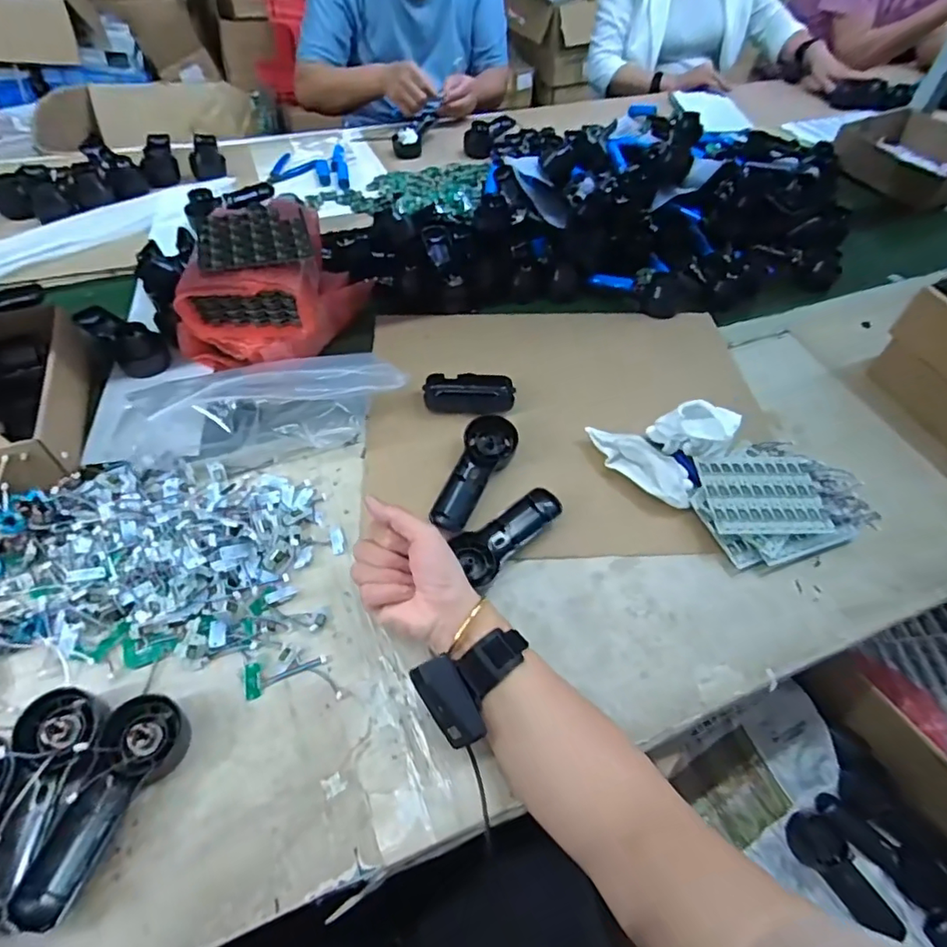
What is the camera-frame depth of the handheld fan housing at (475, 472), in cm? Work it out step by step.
Edge pixels: (504, 417), (445, 533)
True size across the line of sight ≈ 14.4 cm
Apparent size = sqrt((504 - 445)^2 + (533 - 417)^2) = 130 px
Focal length ≈ 560 px
Distance = focal length * true size / apparent size = 560 * 14.4 / 130 = 62.0 cm
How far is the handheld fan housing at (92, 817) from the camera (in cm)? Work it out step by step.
Edge pixels: (173, 701), (7, 921)
True size across the line of sight ≈ 20.8 cm
Apparent size = sqrt((173 - 7)^2 + (921 - 701)^2) = 276 px
Distance = focal length * true size / apparent size = 560 * 20.8 / 276 = 42.2 cm
